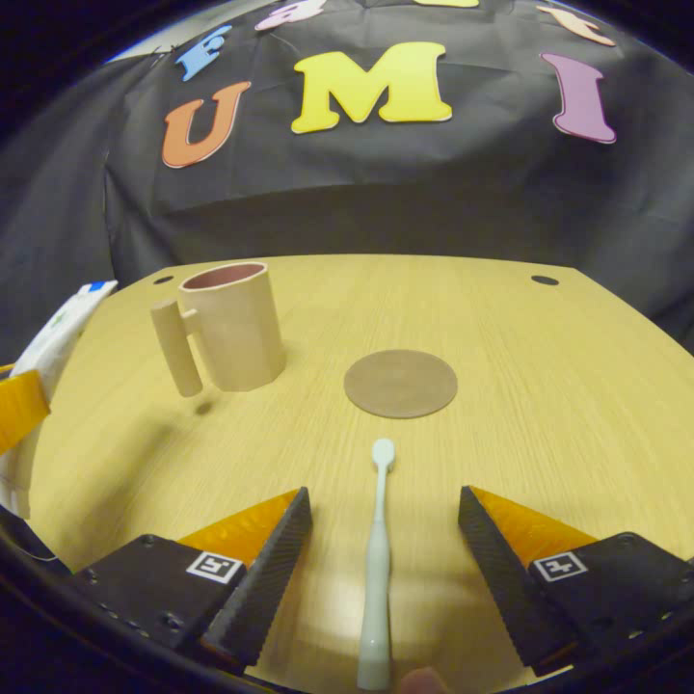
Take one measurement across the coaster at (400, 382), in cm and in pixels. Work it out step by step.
True size ≈ 9.2 cm
Opposite edges: (343, 384), (457, 384)
Size in pixels = 457 − 343 = 114 px
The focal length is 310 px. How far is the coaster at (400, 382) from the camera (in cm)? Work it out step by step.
Depth = focal length × true size ÷ size in pixels = 310 × 9.2 ÷ 114 = 25.0 cm
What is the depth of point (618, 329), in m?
0.335
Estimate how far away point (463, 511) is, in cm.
13.3
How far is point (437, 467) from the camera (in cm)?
17.1
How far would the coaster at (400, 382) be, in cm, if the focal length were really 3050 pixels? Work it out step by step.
Depth = focal length × true size ÷ size in pixels = 3050 × 9.2 ÷ 114 = 246.1 cm
